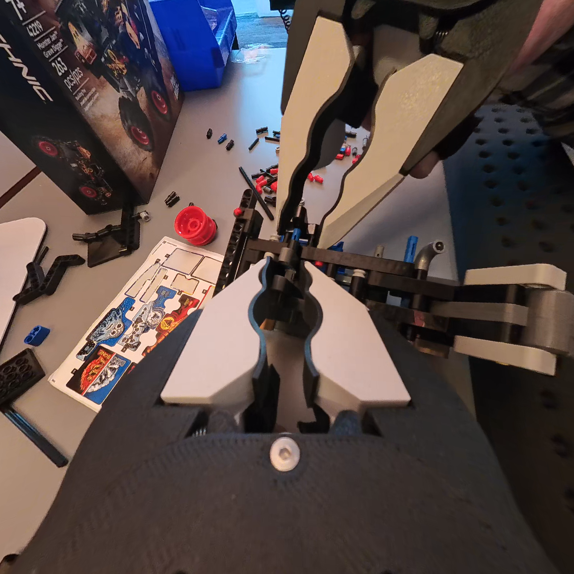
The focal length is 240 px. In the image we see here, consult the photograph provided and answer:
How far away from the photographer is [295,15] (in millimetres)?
113

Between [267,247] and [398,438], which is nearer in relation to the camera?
[398,438]

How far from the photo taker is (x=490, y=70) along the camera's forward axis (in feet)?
0.289

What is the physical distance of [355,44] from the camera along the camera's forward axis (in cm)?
11.6

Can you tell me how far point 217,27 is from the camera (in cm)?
44.5

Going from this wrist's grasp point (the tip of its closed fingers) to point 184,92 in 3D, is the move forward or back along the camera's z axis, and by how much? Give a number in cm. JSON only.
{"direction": "forward", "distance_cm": 25.6}

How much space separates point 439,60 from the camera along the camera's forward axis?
94mm

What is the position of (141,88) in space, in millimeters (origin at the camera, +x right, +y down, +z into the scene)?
(-166, -226, 275)

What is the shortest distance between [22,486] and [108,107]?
0.971 ft

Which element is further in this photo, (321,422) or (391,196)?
(391,196)

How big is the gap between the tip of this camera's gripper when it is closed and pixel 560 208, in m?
0.221

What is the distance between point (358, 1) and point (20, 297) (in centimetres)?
31.0

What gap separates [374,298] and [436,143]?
0.254 ft

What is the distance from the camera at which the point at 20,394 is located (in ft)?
0.564

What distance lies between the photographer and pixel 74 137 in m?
0.204

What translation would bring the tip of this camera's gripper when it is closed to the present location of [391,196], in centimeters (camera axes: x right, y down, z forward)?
(10.4, -7.5, 8.8)

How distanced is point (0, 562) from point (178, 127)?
1.434 ft

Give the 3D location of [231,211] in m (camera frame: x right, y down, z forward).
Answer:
(-0.057, -0.079, 0.251)

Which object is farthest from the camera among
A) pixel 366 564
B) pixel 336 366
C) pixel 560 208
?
pixel 560 208

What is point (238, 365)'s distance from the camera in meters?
0.072

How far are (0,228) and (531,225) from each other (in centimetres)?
50.8

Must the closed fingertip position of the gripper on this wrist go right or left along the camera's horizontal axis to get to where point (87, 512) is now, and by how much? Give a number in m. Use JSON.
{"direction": "left", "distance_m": 0.037}

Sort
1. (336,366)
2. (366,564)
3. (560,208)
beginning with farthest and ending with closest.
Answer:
1. (560,208)
2. (336,366)
3. (366,564)

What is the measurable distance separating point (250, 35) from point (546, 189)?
9.922 feet

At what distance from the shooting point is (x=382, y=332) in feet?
0.274

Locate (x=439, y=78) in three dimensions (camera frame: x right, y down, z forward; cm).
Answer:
(6.0, -8.2, 9.5)
